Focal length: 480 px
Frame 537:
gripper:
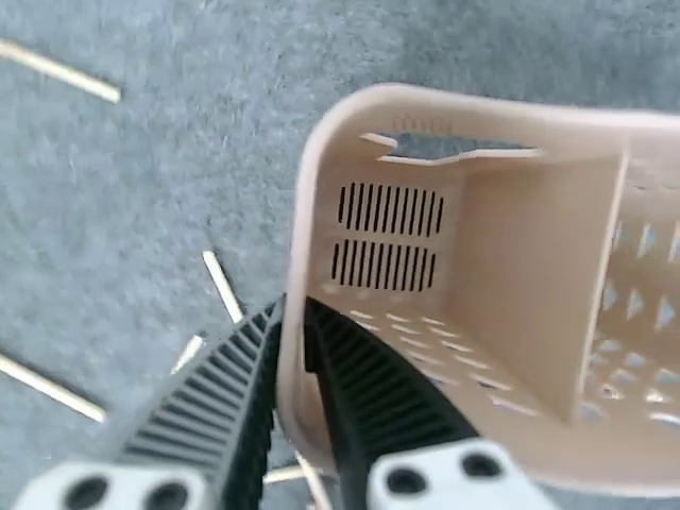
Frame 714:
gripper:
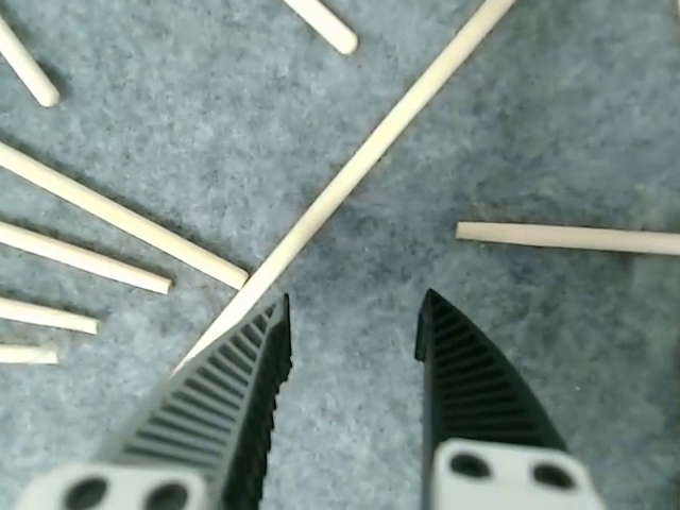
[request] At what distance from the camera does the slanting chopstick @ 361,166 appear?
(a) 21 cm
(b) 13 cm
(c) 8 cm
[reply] (b)
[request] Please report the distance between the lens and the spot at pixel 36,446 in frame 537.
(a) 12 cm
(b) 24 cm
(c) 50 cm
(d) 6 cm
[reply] (b)
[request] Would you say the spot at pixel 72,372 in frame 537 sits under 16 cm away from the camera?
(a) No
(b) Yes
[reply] (a)
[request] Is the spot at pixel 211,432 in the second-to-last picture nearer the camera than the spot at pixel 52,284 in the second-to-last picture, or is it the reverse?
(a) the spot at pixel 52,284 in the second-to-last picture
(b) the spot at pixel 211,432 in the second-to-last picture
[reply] (b)
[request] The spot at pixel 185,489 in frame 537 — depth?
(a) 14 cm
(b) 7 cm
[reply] (b)
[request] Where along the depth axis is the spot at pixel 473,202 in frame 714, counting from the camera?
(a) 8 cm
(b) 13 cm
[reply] (b)
